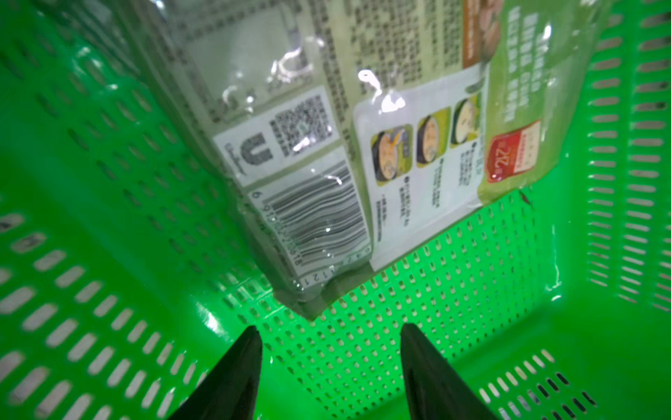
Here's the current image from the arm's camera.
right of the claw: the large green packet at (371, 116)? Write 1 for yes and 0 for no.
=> 1
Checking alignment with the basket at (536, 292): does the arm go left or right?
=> right
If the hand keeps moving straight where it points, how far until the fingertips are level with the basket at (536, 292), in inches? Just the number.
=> 2.3
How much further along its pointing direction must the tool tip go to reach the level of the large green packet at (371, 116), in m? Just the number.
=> 0.006
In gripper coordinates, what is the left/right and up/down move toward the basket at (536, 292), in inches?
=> 5.6 right; 1.5 down
